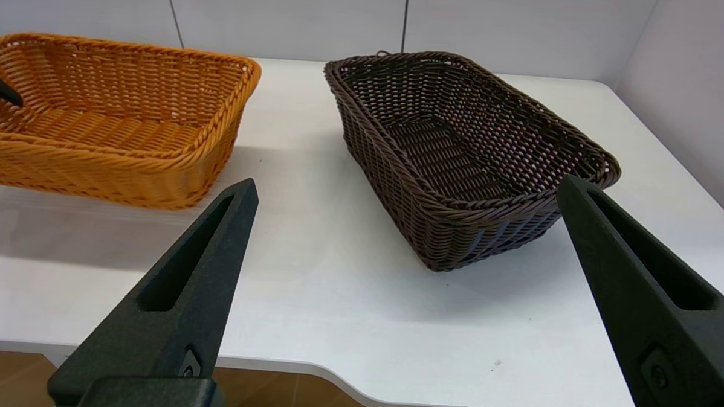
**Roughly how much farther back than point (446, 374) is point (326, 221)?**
approximately 0.121m

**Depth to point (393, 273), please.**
approximately 0.327m

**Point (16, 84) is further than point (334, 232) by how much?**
approximately 0.067m

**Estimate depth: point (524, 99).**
approximately 0.394m

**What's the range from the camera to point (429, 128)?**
approximately 0.502m

